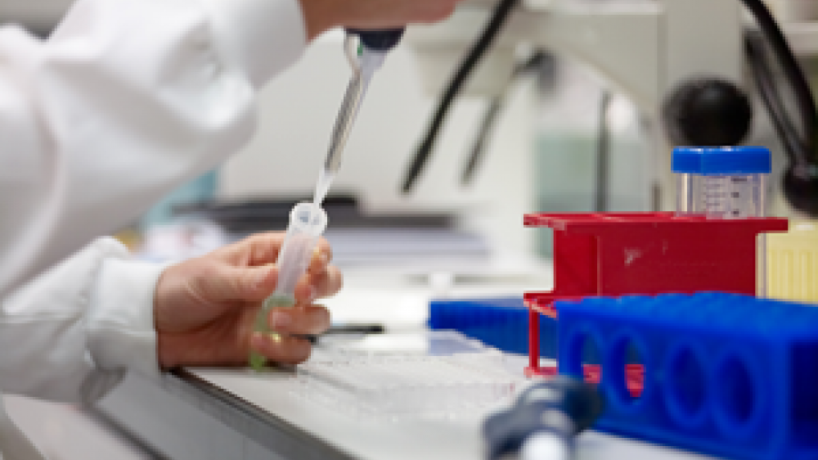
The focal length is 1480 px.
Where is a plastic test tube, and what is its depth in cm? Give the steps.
Position in the image: (290, 265)
Endpoints: (253, 367), (313, 203)
Size in pixels = sqrt((313 - 253)^2 + (367 - 203)^2) = 175 px
Real size ≈ 8.4 cm
Depth = focal length * real size / size in pixels = 1480 * 8.4 / 175 = 71.0 cm
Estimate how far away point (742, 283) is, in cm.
64.5
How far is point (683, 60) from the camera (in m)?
0.922
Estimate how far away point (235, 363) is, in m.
0.734
